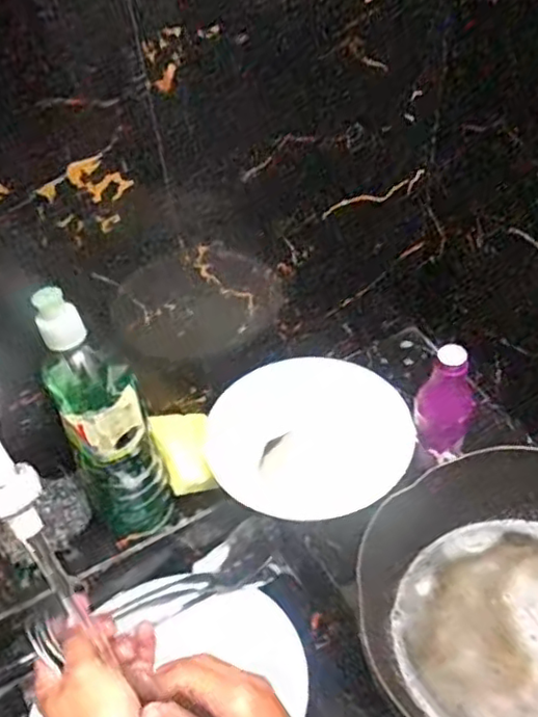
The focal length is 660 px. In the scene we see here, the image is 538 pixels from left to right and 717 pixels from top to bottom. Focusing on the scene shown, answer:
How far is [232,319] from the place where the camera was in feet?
2.252

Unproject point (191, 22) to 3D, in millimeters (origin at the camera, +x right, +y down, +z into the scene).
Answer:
(-53, -235, 505)

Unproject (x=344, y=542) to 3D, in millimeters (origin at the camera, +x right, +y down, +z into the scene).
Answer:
(73, 178, 613)

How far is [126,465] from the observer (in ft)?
1.917

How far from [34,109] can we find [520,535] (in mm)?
531

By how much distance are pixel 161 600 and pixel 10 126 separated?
0.446 meters

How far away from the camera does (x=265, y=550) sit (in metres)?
0.670

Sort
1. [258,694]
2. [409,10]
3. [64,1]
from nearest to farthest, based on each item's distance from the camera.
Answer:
1. [258,694]
2. [64,1]
3. [409,10]

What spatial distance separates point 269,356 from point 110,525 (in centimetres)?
24.9

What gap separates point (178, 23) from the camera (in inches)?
19.68

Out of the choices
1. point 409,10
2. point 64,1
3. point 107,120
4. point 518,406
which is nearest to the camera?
point 64,1

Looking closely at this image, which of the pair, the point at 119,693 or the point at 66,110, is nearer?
the point at 119,693

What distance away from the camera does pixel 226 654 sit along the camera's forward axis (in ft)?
2.003

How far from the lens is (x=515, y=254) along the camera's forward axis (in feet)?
2.073

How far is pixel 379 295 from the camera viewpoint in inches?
30.16

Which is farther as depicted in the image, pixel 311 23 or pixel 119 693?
pixel 311 23

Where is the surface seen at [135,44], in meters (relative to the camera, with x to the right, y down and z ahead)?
(-0.090, -0.213, 0.492)

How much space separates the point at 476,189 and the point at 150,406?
1.265 ft

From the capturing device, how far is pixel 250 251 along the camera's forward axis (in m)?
0.642

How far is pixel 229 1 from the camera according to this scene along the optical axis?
514 mm

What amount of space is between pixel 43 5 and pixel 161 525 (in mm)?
445

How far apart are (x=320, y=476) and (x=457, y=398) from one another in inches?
7.02

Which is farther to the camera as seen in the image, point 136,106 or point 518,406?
point 518,406
